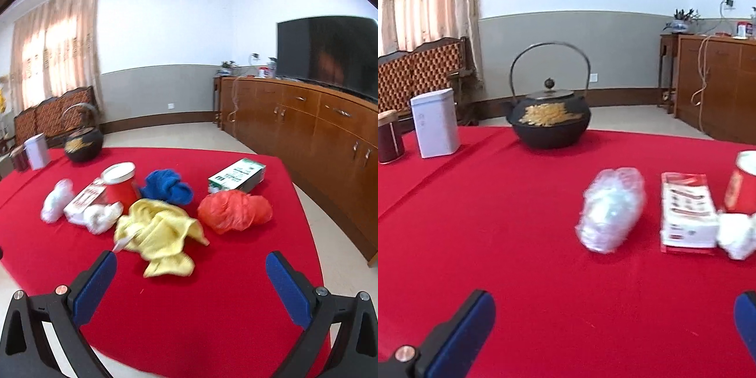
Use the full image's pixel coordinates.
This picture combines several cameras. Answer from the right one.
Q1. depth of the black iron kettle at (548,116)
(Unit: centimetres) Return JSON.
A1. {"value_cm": 46.9}

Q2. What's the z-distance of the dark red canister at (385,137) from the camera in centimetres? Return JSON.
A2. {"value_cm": 53.1}

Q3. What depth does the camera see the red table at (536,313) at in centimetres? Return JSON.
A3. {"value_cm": 20.7}

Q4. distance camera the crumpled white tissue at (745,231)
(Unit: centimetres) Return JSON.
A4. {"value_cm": 21.6}

